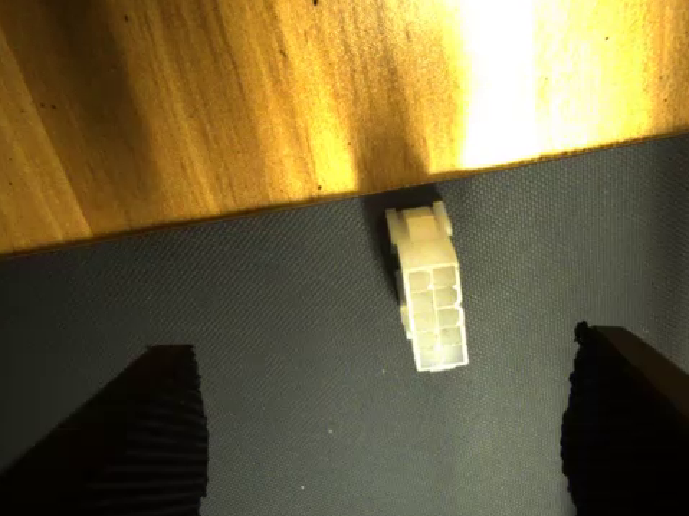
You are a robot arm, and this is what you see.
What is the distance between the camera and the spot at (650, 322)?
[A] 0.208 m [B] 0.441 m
A
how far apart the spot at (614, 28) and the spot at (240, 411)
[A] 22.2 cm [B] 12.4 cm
B
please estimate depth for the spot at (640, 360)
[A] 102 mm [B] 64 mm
A
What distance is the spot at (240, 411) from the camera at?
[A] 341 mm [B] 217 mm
B
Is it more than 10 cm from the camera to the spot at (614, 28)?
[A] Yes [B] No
A
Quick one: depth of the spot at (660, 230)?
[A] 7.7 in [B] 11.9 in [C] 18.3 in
A
